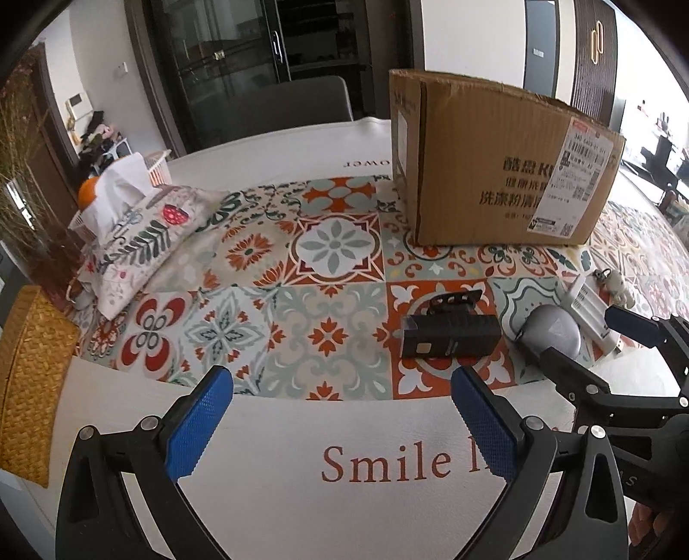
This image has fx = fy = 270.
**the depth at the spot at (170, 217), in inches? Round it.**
11 in

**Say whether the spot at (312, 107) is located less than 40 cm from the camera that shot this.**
no

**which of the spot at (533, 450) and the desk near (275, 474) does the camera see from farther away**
the desk near (275, 474)

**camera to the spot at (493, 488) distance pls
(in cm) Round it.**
12 cm

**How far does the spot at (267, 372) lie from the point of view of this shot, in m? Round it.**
0.19 m

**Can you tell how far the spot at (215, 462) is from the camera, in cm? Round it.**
15 cm

